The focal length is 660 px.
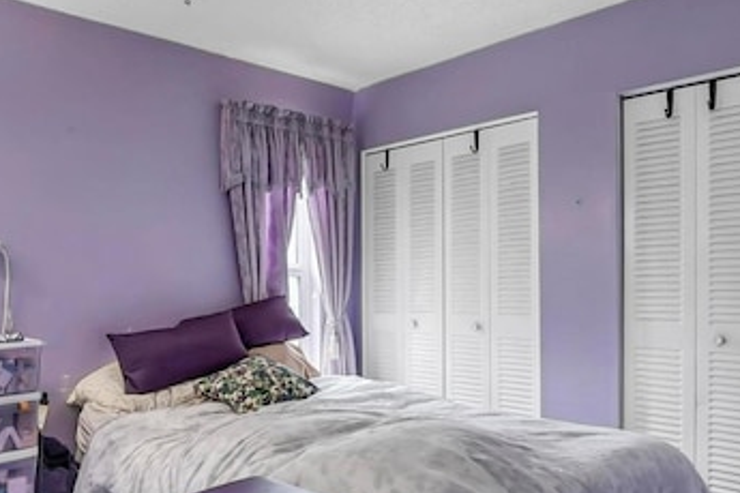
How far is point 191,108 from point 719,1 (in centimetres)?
250

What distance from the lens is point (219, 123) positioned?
12.0 ft

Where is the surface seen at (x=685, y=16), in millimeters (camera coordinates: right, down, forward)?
(1363, -993, 3143)

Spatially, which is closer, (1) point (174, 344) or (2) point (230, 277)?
(1) point (174, 344)

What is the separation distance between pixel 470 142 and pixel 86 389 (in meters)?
2.43

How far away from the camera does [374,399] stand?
294 cm

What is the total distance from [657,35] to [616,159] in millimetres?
561

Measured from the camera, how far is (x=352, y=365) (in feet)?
13.7

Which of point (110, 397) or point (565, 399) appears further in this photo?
point (565, 399)

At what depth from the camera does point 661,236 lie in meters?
3.16

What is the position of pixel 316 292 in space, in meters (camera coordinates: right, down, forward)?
(-0.35, 0.30, 4.16)

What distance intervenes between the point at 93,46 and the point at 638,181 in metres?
2.68

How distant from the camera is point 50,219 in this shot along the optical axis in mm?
2944

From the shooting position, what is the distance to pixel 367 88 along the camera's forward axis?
442 cm

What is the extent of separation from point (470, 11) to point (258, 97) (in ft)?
4.26

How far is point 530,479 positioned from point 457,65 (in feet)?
8.80

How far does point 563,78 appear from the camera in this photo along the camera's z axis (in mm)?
3488

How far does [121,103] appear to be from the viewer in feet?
10.7

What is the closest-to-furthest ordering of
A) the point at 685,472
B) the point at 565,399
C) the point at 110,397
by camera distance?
the point at 685,472 → the point at 110,397 → the point at 565,399

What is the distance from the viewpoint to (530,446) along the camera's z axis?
2135 mm

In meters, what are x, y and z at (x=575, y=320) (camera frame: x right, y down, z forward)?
(1.01, 0.38, 3.35)

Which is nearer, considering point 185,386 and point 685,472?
point 685,472

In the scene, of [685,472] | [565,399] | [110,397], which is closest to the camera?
[685,472]
